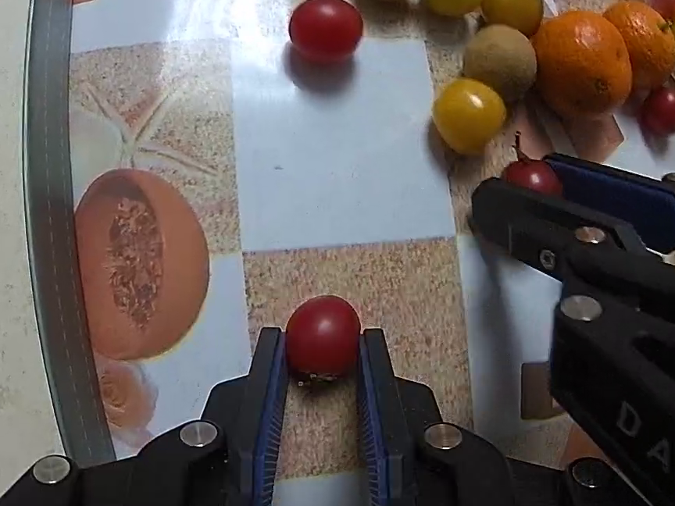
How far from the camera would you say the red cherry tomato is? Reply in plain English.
Measured from the camera, the red cherry tomato is 11.7 cm away.
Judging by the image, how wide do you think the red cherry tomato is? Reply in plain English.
Measured across, the red cherry tomato comes to 1.9 cm.
